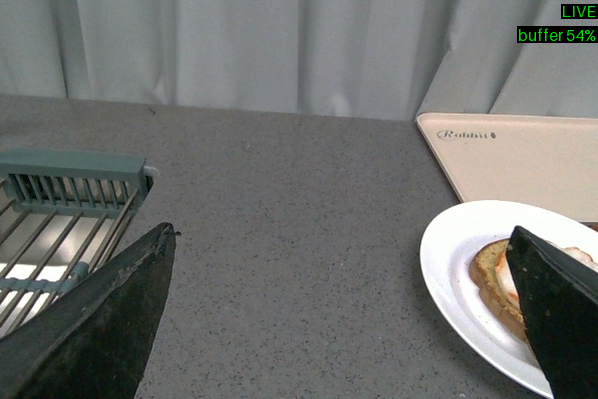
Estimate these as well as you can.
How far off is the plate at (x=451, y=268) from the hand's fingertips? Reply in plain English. 0.335m, roughly.
